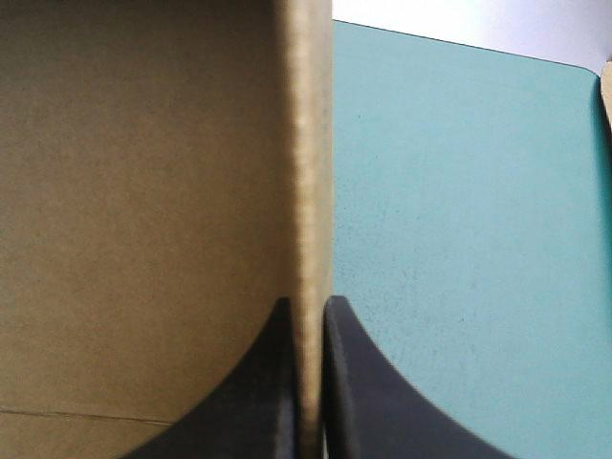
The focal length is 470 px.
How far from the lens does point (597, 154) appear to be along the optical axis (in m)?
0.559

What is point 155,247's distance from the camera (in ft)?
0.553

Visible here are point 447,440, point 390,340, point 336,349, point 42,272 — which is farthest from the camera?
point 390,340

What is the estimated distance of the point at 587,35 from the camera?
25.05 inches

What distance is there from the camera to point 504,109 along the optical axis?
1.869ft

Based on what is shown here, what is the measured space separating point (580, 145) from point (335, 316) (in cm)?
56.3

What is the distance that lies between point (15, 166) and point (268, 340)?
0.408 feet

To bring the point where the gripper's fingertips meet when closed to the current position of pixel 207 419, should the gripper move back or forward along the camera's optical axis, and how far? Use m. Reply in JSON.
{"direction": "back", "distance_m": 0.054}

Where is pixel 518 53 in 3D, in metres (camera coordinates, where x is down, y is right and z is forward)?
(-0.198, 0.273, 0.610)

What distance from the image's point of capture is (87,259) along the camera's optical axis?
17.2 centimetres

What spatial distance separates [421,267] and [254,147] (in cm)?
35.8

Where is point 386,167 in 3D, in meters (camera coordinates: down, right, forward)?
(-0.044, 0.090, 0.522)

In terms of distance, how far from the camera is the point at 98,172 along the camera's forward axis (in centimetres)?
16.4

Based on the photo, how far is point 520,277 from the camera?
0.487 metres

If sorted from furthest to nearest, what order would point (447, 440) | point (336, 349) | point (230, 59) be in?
point (230, 59) > point (336, 349) > point (447, 440)

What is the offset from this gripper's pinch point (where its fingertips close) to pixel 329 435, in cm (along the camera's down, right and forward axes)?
(1.0, 0.3, -3.4)

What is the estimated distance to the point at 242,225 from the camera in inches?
6.45

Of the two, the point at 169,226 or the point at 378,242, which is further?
the point at 378,242

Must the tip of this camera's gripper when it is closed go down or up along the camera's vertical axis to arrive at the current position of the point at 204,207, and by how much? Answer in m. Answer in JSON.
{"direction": "up", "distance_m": 0.032}

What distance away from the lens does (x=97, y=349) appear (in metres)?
0.181

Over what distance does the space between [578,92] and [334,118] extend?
12.33 inches

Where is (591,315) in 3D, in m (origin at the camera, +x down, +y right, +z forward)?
(0.108, 0.287, 0.479)

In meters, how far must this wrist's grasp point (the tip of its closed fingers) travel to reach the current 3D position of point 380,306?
0.350

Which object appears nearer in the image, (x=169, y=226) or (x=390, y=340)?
(x=169, y=226)

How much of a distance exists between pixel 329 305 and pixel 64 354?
0.126 meters

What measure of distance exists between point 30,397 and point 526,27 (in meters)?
0.674
